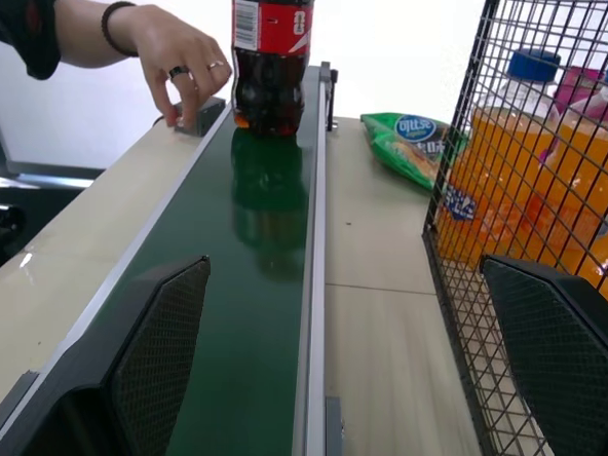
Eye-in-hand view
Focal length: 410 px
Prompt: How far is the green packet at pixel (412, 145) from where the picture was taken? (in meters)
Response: Somewhere near 0.470 m.

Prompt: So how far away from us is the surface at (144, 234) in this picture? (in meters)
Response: 0.204 m.

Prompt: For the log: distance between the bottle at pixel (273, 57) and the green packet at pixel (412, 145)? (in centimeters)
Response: roughly 22.8 cm

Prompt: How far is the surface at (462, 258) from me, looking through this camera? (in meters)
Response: The depth is 0.311 m.

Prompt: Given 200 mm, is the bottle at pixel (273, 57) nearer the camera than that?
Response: no

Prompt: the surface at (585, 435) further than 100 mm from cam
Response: no

